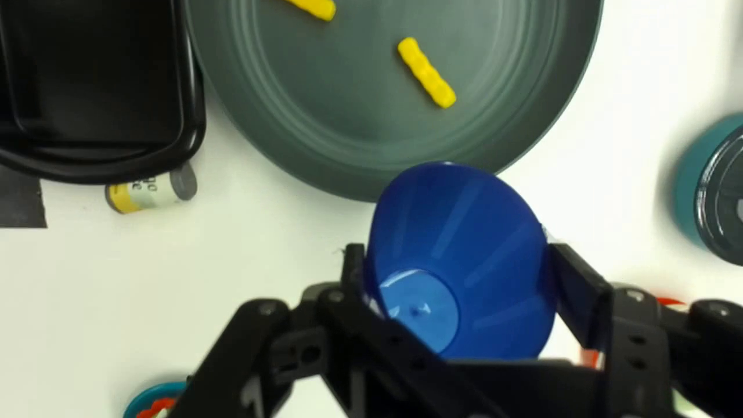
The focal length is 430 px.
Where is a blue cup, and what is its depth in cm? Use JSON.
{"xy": [457, 279], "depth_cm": 19.5}
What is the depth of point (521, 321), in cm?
16.3
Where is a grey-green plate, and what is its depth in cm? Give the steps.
Location: (326, 100)
Opposite edges: (220, 100), (568, 100)
Size in pixels = 568 - 220 = 348 px
Real size: about 22.0 cm
Depth = focal length * real size / size in pixels = 430 * 22.0 / 348 = 27.2 cm
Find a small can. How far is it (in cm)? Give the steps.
Location: (161, 190)
Opposite edges: (148, 178), (156, 207)
Size in pixels = sqrt((156 - 148)^2 + (207 - 178)^2) = 30 px
Real size: about 2.1 cm
Depth = focal length * real size / size in pixels = 430 * 2.1 / 30 = 30.1 cm
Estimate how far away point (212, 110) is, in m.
0.299
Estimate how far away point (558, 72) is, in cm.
27.8
